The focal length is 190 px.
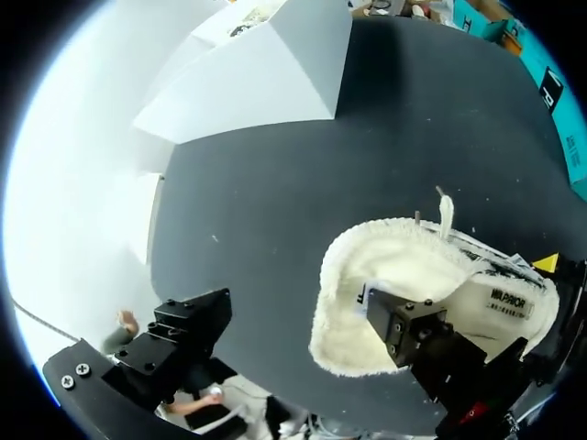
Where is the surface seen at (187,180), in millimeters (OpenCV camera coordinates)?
(-208, -85, 313)

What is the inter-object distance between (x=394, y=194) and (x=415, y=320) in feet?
0.43

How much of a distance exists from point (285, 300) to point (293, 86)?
0.727 ft

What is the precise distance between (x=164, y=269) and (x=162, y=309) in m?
0.36

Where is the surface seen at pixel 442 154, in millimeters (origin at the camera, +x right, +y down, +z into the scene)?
(145, -72, 146)

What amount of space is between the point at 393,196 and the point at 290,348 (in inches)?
7.99

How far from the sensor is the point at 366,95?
0.18 meters

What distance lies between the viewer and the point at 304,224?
0.20m

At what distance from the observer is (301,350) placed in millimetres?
192

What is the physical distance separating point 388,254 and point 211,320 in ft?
0.33

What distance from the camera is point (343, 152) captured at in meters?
0.19

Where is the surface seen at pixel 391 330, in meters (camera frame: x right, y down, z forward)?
(0.044, 0.050, 0.076)

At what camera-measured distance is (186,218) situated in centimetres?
30.2

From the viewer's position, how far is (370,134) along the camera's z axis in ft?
0.59

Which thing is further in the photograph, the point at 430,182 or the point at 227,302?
the point at 430,182

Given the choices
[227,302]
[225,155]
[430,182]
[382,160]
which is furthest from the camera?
[225,155]

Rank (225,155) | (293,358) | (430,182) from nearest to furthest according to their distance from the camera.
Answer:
(430,182) < (293,358) < (225,155)

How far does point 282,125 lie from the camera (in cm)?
22.9

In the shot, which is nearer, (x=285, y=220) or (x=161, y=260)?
(x=285, y=220)

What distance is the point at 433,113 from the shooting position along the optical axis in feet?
0.49

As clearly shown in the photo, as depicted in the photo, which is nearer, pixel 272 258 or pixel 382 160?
pixel 382 160

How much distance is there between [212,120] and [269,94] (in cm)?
12.0

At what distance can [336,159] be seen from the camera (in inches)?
7.68
